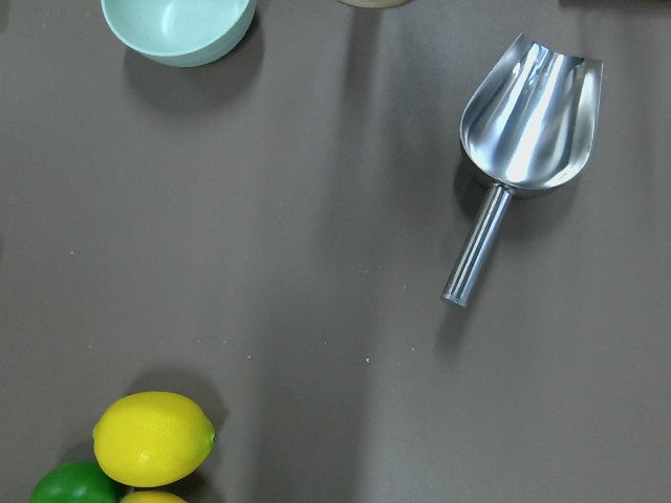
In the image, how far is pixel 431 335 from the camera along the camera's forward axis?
1.277ft

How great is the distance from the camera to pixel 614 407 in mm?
365

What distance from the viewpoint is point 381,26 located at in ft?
1.434

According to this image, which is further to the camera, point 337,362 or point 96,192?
point 96,192

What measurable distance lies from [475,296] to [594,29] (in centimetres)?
25.2

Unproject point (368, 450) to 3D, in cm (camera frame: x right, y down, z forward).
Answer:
(2.5, 15.7, 38.1)

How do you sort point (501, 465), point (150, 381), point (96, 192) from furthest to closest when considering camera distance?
point (96, 192)
point (150, 381)
point (501, 465)

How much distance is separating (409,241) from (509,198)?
8.7 cm

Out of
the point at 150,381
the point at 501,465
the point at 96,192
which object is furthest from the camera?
the point at 96,192

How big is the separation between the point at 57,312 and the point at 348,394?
0.267 metres

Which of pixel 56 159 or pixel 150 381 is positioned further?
pixel 56 159

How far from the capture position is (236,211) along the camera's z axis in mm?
425

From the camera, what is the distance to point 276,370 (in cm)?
39.9

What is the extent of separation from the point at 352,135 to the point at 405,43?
0.317ft

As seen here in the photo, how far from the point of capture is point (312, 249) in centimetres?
41.2

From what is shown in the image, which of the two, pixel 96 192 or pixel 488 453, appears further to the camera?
pixel 96 192

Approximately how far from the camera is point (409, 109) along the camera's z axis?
0.421m

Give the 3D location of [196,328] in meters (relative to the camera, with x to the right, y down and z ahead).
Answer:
(-0.119, 0.067, 0.412)

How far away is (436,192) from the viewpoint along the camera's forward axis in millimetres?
407

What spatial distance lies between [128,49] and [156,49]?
4.9cm

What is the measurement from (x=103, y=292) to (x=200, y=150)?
0.153 metres

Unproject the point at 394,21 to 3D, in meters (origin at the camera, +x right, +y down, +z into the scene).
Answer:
(0.052, -0.206, 0.436)

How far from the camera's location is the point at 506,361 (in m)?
0.379
